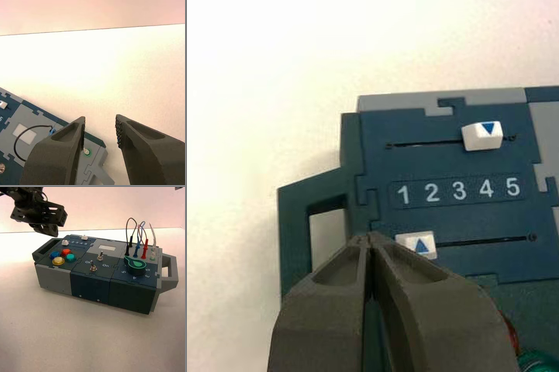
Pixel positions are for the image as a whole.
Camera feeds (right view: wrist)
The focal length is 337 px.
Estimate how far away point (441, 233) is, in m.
0.173
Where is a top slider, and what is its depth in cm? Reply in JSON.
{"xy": [482, 136], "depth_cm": 17.2}
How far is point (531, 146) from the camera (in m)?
0.188
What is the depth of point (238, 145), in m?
0.273
